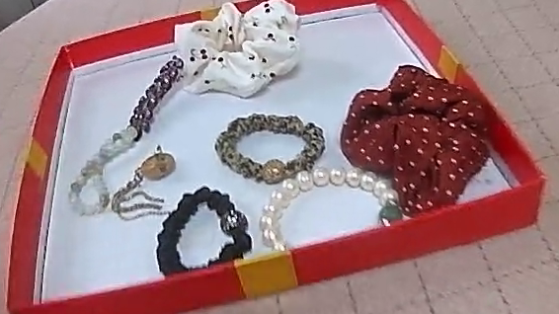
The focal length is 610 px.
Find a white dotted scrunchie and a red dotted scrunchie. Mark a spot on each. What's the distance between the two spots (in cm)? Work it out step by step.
White dotted scrunchie: pixel (243, 52), depth: about 39.0 cm
Red dotted scrunchie: pixel (416, 136), depth: about 29.9 cm
Difference across the image: about 12.0 cm
Depth difference = 39.0 - 29.9 = 9.1 cm
Total distance = sqrt(difference across the image^2 + depth difference^2) = sqrt(12.0^2 + 9.1^2) = 15.1 cm
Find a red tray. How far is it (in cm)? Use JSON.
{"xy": [115, 299], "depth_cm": 25.4}
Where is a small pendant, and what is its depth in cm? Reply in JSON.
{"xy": [159, 166], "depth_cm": 33.6}
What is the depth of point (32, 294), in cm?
27.7
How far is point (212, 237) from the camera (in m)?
0.304
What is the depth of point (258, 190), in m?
0.327
